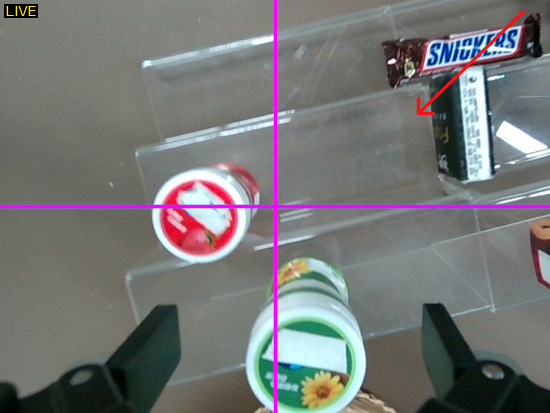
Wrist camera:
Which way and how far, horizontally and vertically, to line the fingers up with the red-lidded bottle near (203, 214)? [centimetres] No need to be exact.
6cm to the left and 1cm up
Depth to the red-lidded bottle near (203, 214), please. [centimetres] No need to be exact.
approximately 24cm
